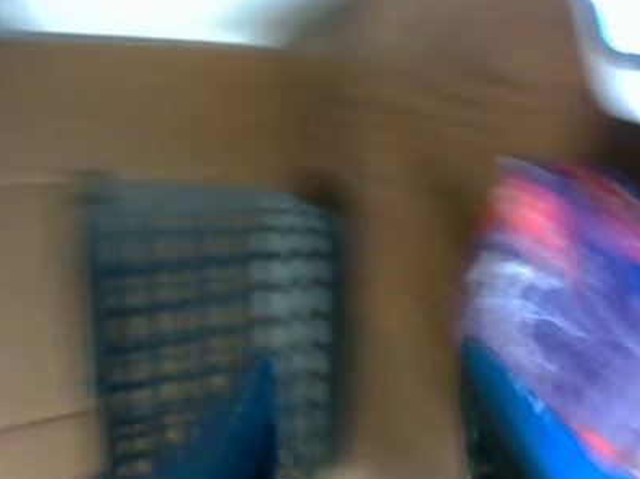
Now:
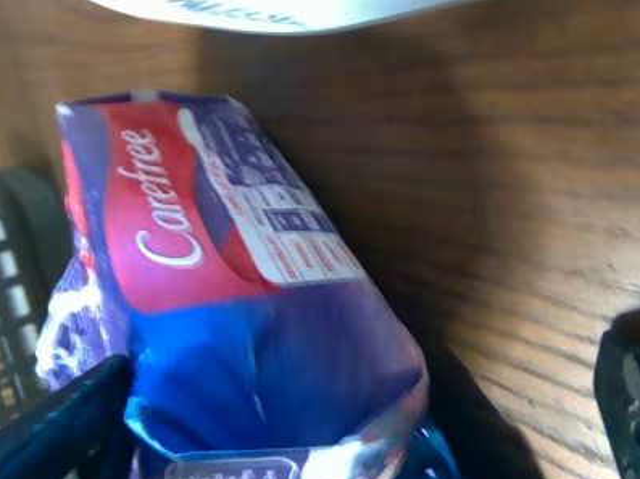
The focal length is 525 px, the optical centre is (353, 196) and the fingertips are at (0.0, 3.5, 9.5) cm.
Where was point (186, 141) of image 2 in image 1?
[632, 200]
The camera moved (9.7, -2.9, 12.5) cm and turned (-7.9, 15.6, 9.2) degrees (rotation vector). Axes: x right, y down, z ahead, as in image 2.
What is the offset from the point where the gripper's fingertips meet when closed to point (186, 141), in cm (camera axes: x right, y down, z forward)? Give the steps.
In image 1: (632, 200)
Lens distortion: small
With the camera's turn undone = (632, 200) rotated by (7.9, -15.6, -9.2) degrees = (463, 100)
Parallax in x = 463 − 186 = 277 px
Pixels from centre = 463 − 353 = 110 px
Depth = (focal length × move right − pixels from centre × move ahead) / parallax = (525 × 9.7 − 110 × 12.5) / 277 = (5092.5 − 1375) / 277 = 3717.5 / 277 = 13.4 cm
Right of the camera = (x − centre x) × depth / focal length = (186 − 353) × 13.4 / 525 = -4.3 cm
Down from the camera = (y − centre y) × depth / focal length = (141 − 196) × 13.4 / 525 = -1.4 cm
Offset = (right, down, depth) − fingertips = (-4.3, -1.4, 13.4) − (0.0, 3.5, 9.5) = (-4.3, -4.9, 3.9) cm
Between the fingers? no
